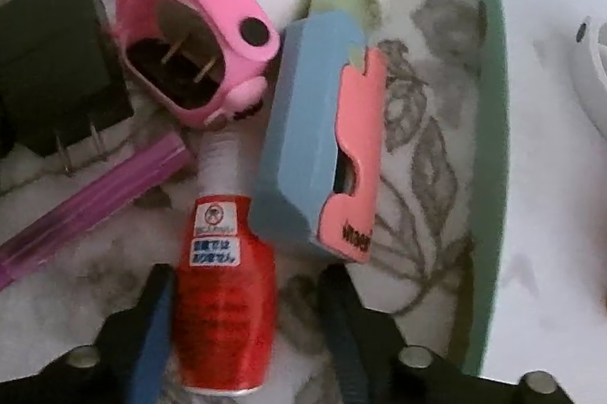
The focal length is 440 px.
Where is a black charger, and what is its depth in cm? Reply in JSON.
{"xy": [58, 61], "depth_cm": 12.4}
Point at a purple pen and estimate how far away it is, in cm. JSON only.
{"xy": [89, 216], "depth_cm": 12.4}
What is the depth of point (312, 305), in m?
0.124
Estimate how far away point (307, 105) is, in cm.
10.7
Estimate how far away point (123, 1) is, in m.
0.131
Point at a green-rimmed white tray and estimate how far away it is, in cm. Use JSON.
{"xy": [491, 89], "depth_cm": 13.0}
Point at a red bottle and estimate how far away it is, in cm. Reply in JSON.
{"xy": [227, 300], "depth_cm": 10.4}
